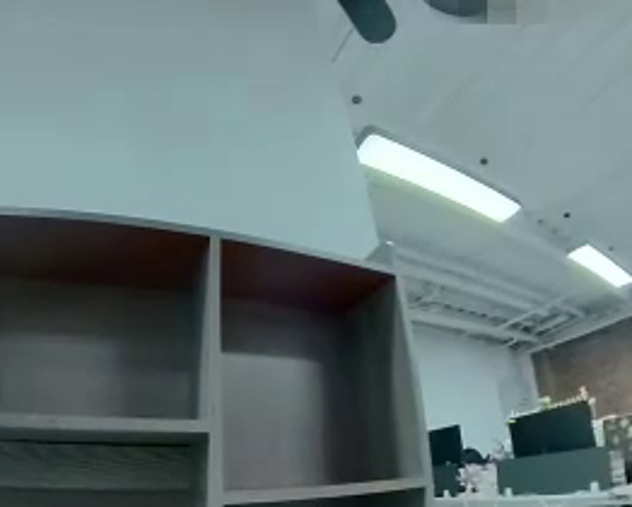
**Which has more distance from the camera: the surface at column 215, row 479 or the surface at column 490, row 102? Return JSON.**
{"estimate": "surface at column 490, row 102"}

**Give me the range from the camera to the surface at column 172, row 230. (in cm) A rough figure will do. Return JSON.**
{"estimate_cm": 38}

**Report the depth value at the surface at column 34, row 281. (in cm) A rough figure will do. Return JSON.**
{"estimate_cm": 40}

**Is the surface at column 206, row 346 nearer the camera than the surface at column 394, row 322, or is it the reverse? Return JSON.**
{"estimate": "surface at column 206, row 346"}

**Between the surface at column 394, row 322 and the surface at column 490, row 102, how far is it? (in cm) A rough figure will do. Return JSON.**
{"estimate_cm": 221}

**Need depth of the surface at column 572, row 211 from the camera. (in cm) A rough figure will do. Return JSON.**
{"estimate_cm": 305}

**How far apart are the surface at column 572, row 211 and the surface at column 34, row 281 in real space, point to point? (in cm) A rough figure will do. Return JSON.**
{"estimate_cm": 373}

